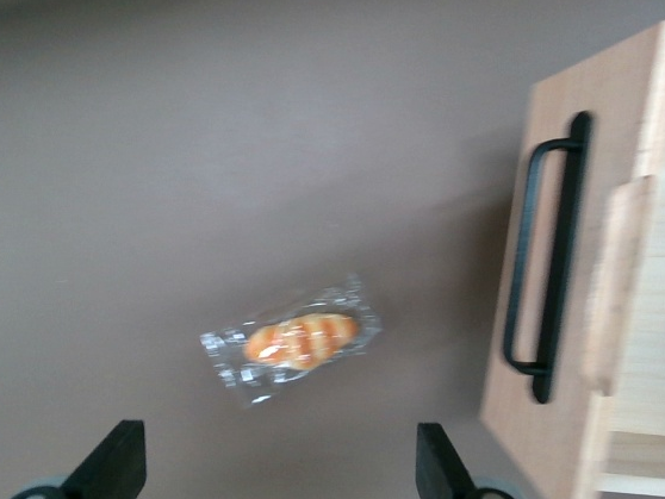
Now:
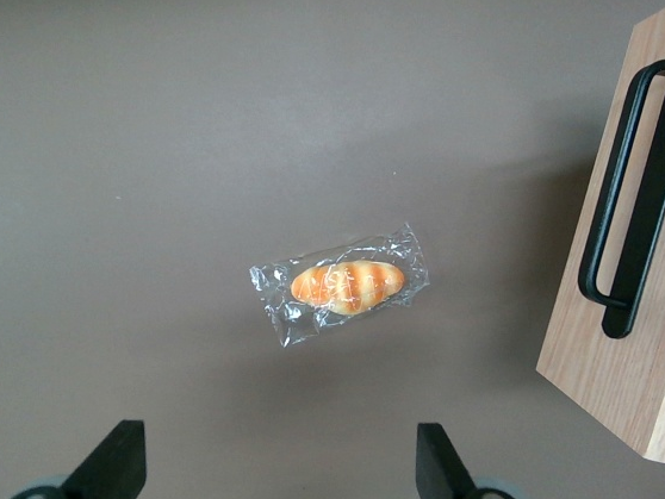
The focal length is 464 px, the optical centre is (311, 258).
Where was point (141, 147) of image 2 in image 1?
[78, 230]
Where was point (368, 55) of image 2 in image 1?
[293, 114]
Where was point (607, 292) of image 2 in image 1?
[529, 358]
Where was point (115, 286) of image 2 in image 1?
[71, 369]
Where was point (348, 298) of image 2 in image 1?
[303, 355]
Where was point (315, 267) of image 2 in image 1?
[267, 327]
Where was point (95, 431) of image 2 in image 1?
out of view
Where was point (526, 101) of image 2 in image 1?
[453, 142]
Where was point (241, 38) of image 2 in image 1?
[164, 111]
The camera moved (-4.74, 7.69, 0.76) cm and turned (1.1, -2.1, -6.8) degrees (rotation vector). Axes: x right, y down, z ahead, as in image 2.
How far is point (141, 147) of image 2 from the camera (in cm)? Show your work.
In image 1: (78, 230)
Lens distortion: small
With the camera's turn undone = (78, 230) rotated by (-1.1, 2.1, 6.8) degrees = (104, 213)
Parallax in y = 213 - 147 = 66 px
Pixels from centre = 213 - 258 = -45 px
Depth = (focal length * move down - pixels from centre * move ahead) / parallax = (464 * 7.69 - (-45) * 0.76) / 66 = (3568.16 - (-34.2)) / 66 = 3602.36 / 66 = 54.6 cm
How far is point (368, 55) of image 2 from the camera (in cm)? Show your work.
In image 1: (293, 114)
Lens distortion: small
With the camera's turn undone = (293, 114) rotated by (-1.1, 2.1, 6.8) degrees = (327, 124)
Parallax in y = 124 - 55 = 69 px
Pixels from centre = 124 - 258 = -134 px
Depth = (focal length * move down - pixels from centre * move ahead) / parallax = (464 * 7.69 - (-134) * 0.76) / 69 = (3568.16 - (-101.84)) / 69 = 3670 / 69 = 53.2 cm
